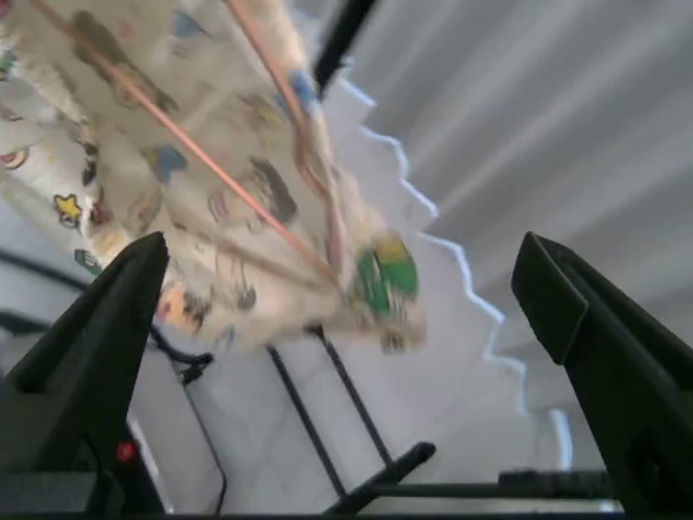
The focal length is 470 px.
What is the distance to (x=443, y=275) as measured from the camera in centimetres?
139.8

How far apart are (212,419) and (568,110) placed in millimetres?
1044

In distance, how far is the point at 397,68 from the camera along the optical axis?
4.549 ft

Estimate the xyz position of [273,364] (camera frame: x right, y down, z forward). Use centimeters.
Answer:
(-16.9, 24.3, 108.0)

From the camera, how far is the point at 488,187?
1300mm

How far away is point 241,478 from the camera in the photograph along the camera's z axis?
0.954 metres

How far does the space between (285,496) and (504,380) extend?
67.8 centimetres

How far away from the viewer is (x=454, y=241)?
4.756ft

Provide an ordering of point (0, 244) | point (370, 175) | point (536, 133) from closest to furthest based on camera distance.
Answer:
point (0, 244) → point (536, 133) → point (370, 175)

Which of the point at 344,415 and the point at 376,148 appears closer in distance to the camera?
the point at 344,415

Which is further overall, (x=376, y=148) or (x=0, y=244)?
(x=376, y=148)

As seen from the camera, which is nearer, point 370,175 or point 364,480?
point 364,480

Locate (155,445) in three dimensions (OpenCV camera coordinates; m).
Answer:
(-0.311, 0.302, 0.737)

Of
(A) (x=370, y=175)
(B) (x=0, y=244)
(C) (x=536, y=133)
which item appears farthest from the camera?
(A) (x=370, y=175)

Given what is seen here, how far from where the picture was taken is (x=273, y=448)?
3.294 ft

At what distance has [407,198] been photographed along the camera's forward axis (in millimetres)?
1471

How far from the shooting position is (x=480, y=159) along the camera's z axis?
51.27 inches

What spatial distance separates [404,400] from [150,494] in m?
0.660

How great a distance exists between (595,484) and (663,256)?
61.7 cm

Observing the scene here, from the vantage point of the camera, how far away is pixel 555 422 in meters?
1.307

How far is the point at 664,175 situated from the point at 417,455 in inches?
31.28

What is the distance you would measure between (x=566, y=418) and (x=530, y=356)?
7.49 inches

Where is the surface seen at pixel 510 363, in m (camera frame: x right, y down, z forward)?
(0.456, 0.288, 1.346)
